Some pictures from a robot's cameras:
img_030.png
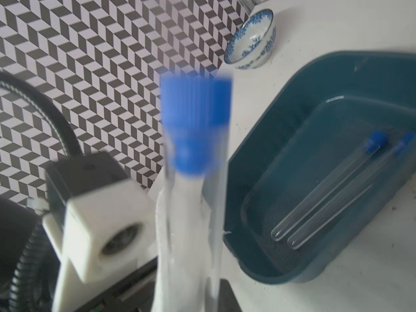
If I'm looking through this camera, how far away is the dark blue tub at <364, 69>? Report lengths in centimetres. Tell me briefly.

Roughly 27.1 centimeters.

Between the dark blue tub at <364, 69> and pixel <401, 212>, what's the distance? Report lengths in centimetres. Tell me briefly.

Just about 14.3 centimeters.

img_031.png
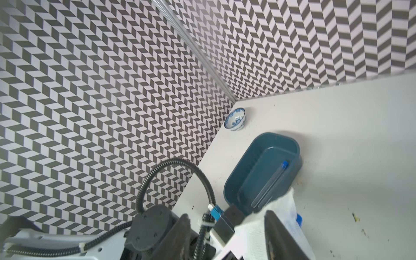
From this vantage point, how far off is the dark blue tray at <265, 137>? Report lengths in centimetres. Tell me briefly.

I'd say 48.2 centimeters.

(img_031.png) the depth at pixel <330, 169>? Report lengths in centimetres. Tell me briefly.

The depth is 35.4 centimeters.

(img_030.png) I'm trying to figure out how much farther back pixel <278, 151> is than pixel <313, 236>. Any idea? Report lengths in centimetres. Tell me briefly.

Pixel <278, 151> is farther by 7.3 centimeters.

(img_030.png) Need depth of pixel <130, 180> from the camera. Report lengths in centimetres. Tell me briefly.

9.5 centimeters, roughly.

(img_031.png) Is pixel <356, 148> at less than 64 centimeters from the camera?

Yes.

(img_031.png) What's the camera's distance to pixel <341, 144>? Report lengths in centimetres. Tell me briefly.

Close to 37.3 centimeters.

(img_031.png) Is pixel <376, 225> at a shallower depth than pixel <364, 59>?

Yes.

